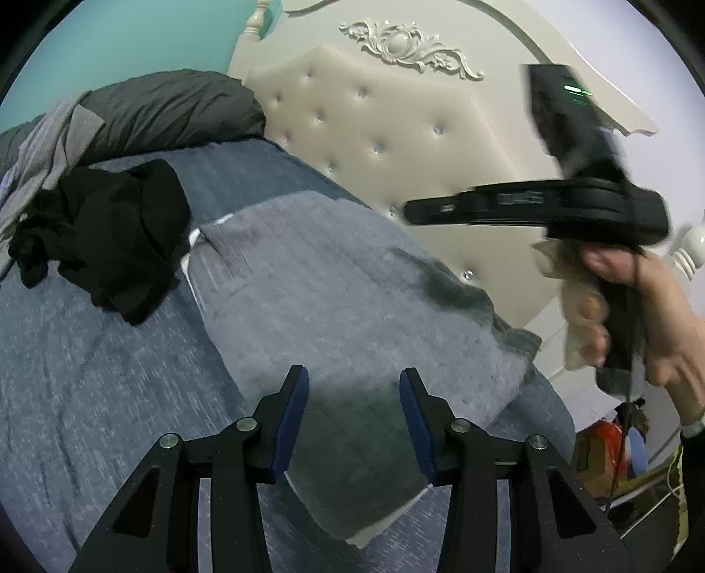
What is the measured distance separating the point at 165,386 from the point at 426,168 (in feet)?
1.745

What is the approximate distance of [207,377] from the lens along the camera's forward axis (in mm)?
256

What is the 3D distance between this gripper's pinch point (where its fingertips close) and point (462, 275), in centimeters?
42.5

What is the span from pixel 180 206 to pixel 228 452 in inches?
16.22

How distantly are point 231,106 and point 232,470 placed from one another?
79.9cm

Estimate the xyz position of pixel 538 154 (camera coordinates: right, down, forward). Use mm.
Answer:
(310, -243, 326)

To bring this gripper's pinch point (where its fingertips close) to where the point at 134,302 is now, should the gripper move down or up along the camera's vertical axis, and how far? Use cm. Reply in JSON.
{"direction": "up", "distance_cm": 3.2}

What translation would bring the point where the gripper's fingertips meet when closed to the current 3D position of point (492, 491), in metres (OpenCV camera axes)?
(0.034, 0.012, -0.083)

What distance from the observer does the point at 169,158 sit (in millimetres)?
505

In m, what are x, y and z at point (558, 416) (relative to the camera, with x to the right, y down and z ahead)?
(0.381, 0.214, 0.359)

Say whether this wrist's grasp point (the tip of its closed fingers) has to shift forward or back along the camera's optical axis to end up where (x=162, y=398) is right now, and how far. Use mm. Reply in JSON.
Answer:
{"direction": "forward", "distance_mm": 90}

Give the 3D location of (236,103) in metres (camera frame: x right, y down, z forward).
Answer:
(-0.315, -0.536, 0.545)

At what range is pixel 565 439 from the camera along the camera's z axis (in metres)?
0.332

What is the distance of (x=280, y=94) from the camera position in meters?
0.593

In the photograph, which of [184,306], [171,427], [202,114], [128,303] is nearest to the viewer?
[171,427]

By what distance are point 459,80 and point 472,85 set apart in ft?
0.092

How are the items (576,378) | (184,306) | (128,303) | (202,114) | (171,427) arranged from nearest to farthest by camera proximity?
(171,427), (128,303), (184,306), (576,378), (202,114)

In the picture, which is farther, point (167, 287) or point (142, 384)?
point (167, 287)

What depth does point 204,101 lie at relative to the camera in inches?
19.24

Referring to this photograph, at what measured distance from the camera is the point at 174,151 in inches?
20.83

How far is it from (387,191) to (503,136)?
266mm

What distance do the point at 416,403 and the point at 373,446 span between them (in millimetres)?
51

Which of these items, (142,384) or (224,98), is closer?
(142,384)

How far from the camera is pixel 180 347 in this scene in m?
0.265

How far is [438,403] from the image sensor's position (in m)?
0.091

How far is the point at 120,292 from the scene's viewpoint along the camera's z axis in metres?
0.232

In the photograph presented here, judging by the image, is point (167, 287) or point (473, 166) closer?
point (167, 287)
